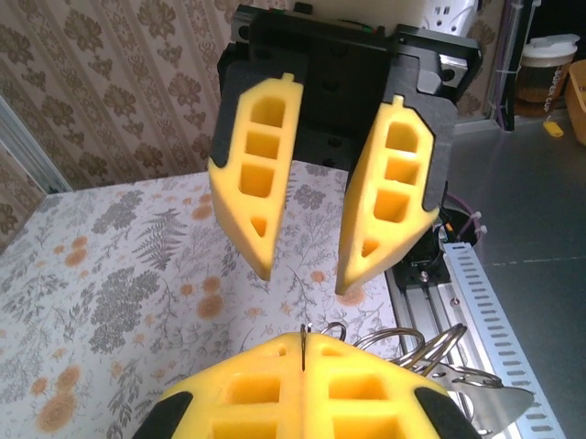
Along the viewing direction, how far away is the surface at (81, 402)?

0.442 m

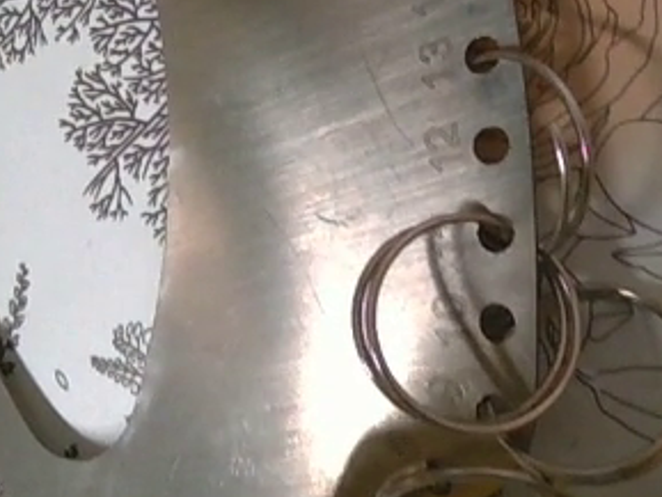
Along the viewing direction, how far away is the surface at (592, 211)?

0.099 m

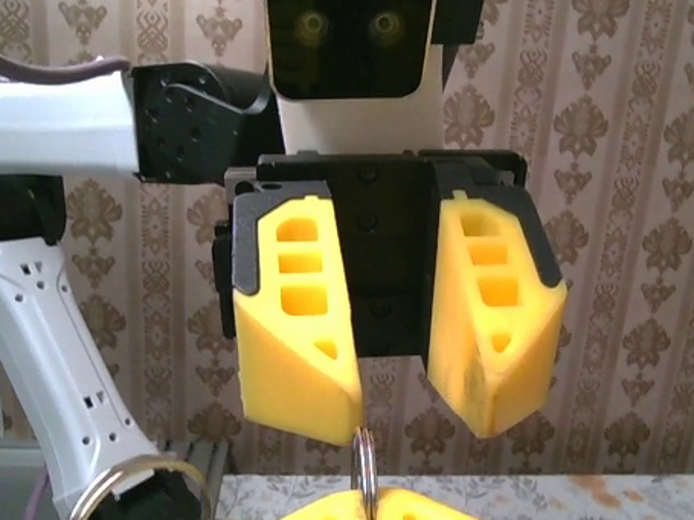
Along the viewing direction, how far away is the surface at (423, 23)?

0.162 m

